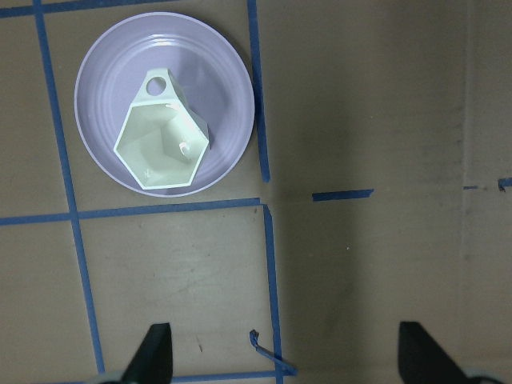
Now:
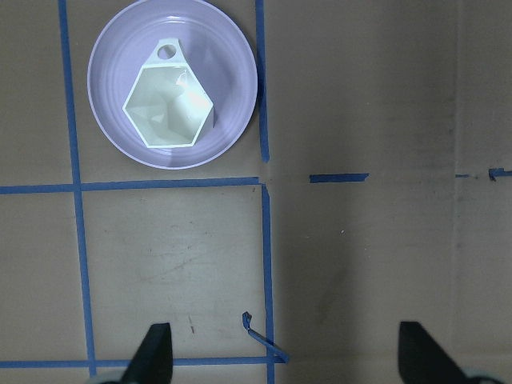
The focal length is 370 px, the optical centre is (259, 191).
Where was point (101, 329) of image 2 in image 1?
[110, 351]
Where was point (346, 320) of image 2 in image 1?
[353, 333]
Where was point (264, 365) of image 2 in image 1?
[273, 378]
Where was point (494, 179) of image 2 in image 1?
[504, 190]
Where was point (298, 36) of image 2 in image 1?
[296, 48]
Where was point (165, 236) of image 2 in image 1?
[167, 260]
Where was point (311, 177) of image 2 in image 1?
[314, 195]
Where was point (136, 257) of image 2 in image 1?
[140, 282]
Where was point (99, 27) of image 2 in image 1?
[82, 48]
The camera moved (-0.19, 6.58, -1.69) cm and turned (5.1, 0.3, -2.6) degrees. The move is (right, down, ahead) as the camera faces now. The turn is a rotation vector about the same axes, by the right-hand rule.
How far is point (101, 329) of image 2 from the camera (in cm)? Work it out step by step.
In image 1: (110, 351)
Lens distortion: small
With the camera's turn undone = (110, 351) rotated by (-5.1, -0.3, 2.6) degrees = (93, 385)
Disparity in y = 385 - 329 = 56 px
Pixels from centre = 385 - 191 = 194 px
Depth = (focal length × move down - pixels from centre × move ahead) / disparity = (370 × 6.58 - 194 × (-1.69)) / 56 = (2434.6 - (-327.86)) / 56 = 2762.46 / 56 = 49.3 cm
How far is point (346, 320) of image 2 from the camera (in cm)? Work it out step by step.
In image 1: (353, 333)
Lens distortion: small
With the camera's turn undone = (353, 333) rotated by (-5.1, -0.3, 2.6) degrees = (347, 376)
Disparity in y = 376 - 320 = 56 px
Pixels from centre = 376 - 191 = 185 px
Depth = (focal length × move down - pixels from centre × move ahead) / disparity = (370 × 6.58 - 185 × (-1.69)) / 56 = (2434.6 - (-312.65)) / 56 = 2747.25 / 56 = 49.1 cm
